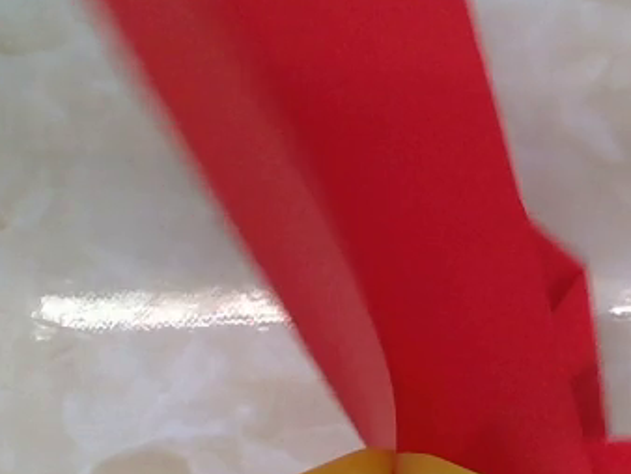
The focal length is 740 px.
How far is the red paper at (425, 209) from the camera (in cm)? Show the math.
Physical span ≈ 6.3 cm
Edge pixels: (281, 296), (507, 161)
Span in the image = sqrt((507 - 281)^2 + (296 - 161)^2) = 263 px
Depth = focal length * physical span / span in the image = 740 * 6.3 / 263 = 17.7 cm
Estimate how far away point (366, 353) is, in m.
0.17
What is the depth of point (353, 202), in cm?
17.3
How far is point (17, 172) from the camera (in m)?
0.18
